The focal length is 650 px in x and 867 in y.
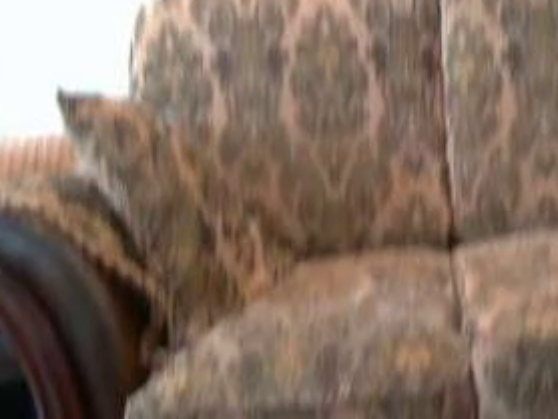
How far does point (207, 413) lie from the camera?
3.132 feet

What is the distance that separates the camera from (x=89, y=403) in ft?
3.431

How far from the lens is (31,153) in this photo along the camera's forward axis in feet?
5.246

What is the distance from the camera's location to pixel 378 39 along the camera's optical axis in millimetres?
1492

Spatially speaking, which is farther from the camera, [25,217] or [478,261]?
[478,261]

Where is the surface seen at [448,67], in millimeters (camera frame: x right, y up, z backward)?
(385, 242, -1462)

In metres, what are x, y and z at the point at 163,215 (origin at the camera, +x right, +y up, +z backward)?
(-0.188, -0.010, -1.132)

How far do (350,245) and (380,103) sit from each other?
25.1cm

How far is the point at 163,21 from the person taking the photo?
1.593m

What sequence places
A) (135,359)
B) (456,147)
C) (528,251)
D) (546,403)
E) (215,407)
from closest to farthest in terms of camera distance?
1. (546,403)
2. (215,407)
3. (135,359)
4. (528,251)
5. (456,147)

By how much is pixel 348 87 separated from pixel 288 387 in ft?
2.304

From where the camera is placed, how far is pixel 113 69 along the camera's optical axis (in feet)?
6.361

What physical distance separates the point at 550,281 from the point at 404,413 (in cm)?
29.8

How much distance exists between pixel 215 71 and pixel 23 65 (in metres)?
0.731

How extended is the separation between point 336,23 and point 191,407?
807mm

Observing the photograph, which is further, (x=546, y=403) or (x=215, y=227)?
(x=215, y=227)

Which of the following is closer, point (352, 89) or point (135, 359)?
point (135, 359)

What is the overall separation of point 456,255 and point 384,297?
0.305 m

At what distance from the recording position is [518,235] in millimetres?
1340

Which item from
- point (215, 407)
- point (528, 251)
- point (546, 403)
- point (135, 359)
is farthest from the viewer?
point (528, 251)

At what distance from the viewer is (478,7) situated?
1.445 metres

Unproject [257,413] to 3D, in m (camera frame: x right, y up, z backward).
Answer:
(-0.028, -0.220, -0.933)

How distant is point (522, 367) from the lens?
2.798ft
